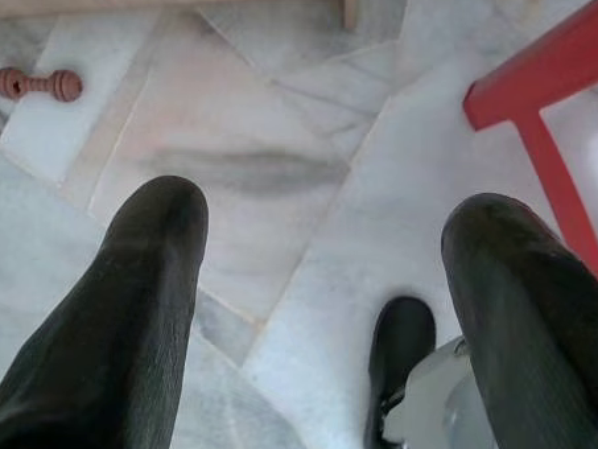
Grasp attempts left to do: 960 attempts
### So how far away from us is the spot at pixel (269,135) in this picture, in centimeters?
65.8

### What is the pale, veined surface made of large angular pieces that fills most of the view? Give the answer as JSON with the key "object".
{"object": "floor"}

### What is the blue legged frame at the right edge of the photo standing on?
The frame at the right edge is red, not blue, and it stands on the marble-like floor.

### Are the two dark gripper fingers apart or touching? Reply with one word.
Apart

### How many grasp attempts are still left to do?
960 attempts

